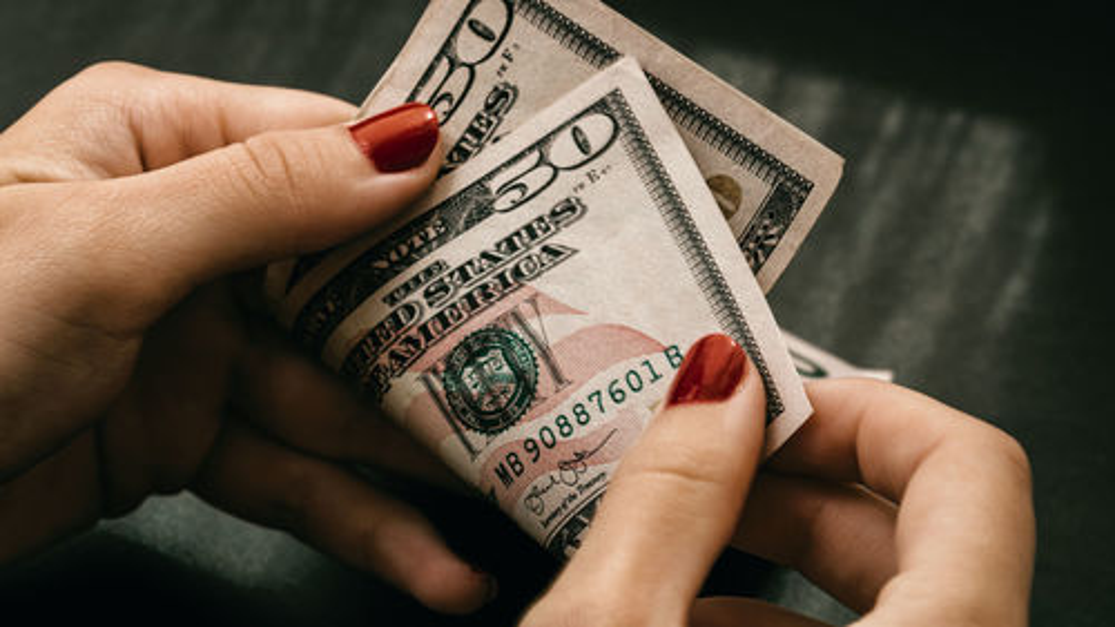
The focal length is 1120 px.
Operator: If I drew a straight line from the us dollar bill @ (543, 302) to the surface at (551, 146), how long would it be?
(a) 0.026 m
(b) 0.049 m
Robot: (a)
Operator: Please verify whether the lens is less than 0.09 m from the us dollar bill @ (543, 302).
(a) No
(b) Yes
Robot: (a)
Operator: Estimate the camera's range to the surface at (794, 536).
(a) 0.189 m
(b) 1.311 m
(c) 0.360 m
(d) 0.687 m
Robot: (a)
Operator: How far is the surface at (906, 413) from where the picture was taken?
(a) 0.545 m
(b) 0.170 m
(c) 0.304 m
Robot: (b)
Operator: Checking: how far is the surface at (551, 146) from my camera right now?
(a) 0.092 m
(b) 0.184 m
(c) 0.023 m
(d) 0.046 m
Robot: (b)
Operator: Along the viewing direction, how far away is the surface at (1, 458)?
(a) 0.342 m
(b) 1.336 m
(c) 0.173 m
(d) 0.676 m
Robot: (c)
